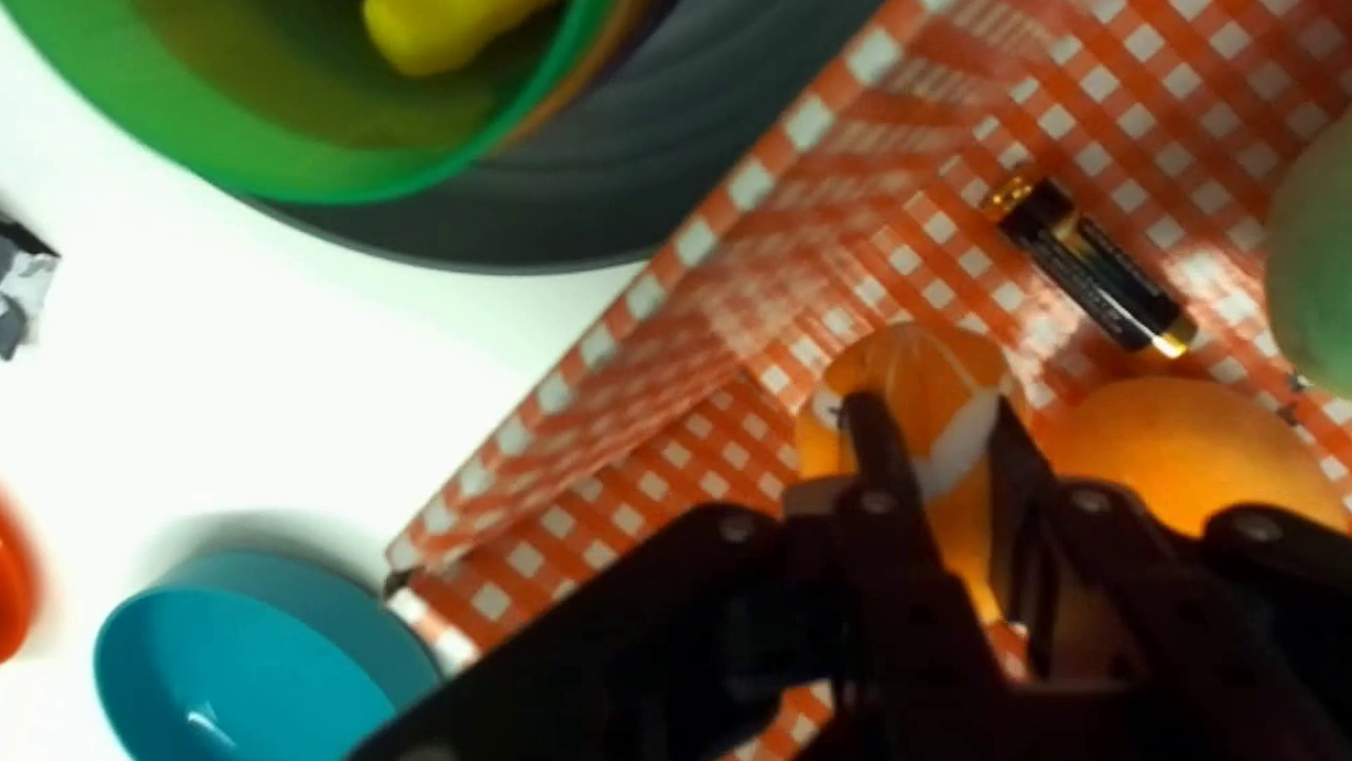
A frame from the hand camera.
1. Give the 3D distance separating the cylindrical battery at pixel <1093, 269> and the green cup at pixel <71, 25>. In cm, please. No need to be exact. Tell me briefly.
About 17 cm apart.
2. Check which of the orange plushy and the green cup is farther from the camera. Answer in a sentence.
That would be the orange plushy.
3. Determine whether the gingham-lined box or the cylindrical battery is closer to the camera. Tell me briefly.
The gingham-lined box, I think.
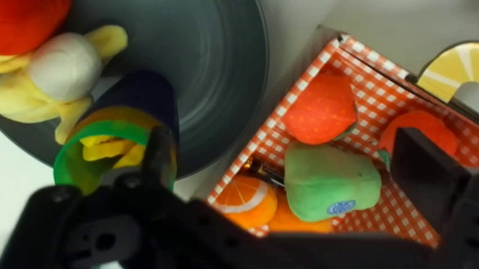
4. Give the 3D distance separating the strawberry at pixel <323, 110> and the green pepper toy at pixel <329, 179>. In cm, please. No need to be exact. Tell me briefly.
About 6 cm apart.
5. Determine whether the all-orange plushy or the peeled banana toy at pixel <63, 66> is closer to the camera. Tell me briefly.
The peeled banana toy, I think.
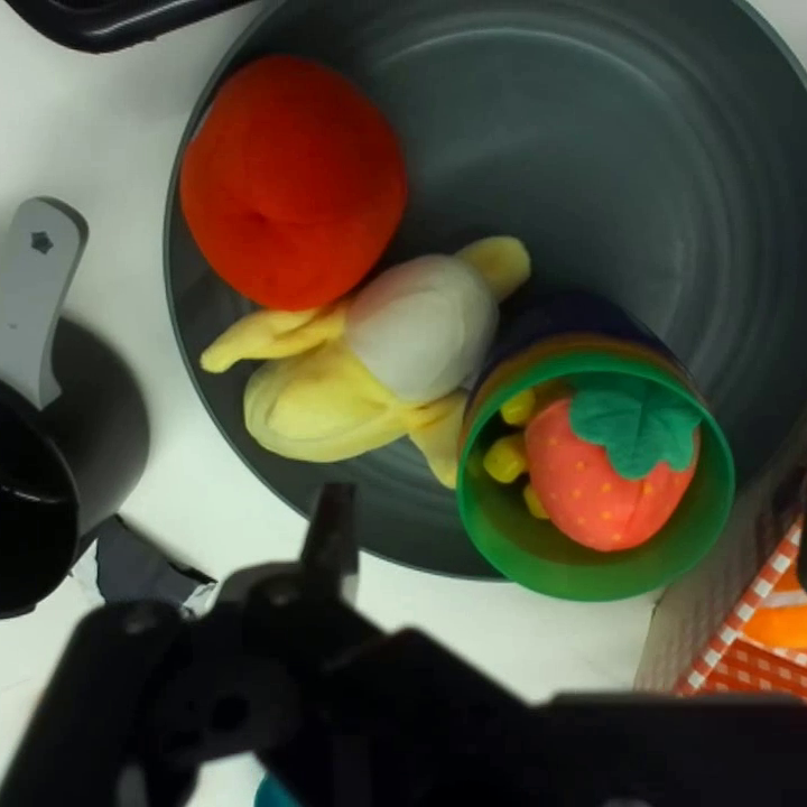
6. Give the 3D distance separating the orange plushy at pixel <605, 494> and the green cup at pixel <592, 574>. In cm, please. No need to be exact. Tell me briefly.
About 4 cm apart.
